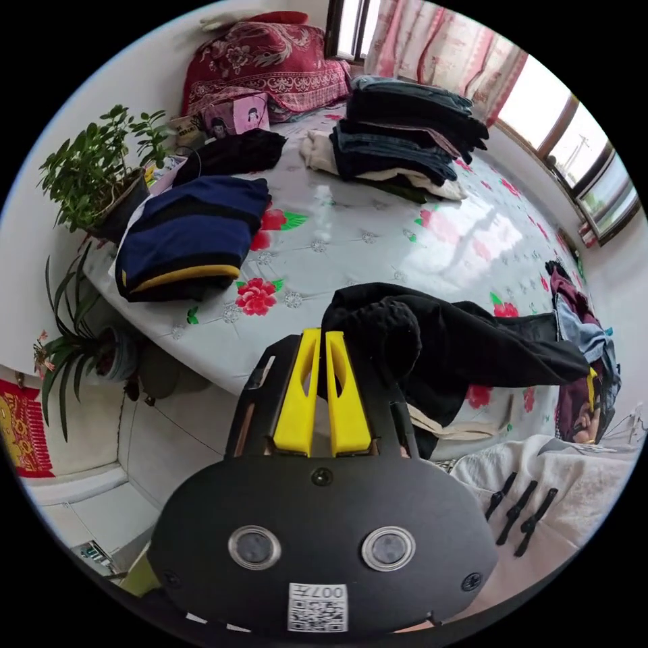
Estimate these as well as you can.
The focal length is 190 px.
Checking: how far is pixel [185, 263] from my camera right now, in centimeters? 25
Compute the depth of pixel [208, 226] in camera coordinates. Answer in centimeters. 27
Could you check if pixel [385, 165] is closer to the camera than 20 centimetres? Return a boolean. False
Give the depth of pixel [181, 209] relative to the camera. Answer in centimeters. 25
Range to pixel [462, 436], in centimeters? 32
